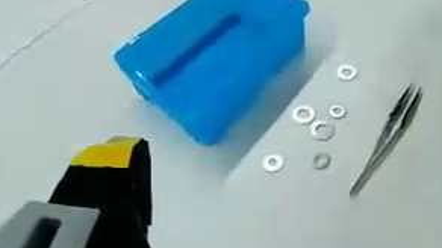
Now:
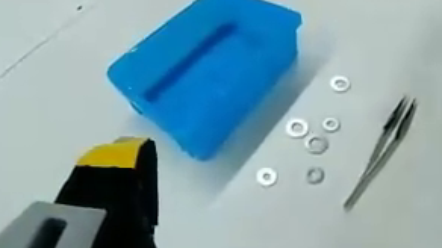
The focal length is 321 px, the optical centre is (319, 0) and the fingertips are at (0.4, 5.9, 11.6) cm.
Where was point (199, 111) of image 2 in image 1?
[205, 98]
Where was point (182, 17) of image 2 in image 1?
[190, 5]
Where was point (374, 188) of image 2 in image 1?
[380, 174]
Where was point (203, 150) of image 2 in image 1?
[208, 136]
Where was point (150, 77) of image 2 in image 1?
[157, 64]
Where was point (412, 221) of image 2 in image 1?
[418, 209]
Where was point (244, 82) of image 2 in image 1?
[251, 66]
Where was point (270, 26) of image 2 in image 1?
[277, 15]
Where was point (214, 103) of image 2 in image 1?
[220, 90]
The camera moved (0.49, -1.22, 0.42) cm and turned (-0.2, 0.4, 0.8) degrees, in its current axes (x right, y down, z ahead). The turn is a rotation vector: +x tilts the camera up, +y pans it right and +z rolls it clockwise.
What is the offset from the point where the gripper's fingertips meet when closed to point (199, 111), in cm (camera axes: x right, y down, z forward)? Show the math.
Match in image 1: (205, 98)
Lens distortion: too large to triangulate
Depth by eye ≈ 27.5 cm
Right of the camera ≈ -11.4 cm
Down from the camera ≈ 10.4 cm
From the fingertips = (right, down, depth) - fingertips = (-11.4, 10.4, 27.5) - (0.4, 5.9, 11.6) = (-11.8, 4.5, 15.9) cm
Between the fingers? no
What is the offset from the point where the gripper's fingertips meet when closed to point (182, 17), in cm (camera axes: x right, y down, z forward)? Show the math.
Match in image 1: (190, 5)
Lens distortion: too large to triangulate
Depth by eye ≈ 32.0 cm
Right of the camera ≈ -14.7 cm
Down from the camera ≈ 1.8 cm
From the fingertips = (right, down, depth) - fingertips = (-14.7, 1.8, 32.0) - (0.4, 5.9, 11.6) = (-15.1, -4.1, 20.4) cm
Between the fingers? no
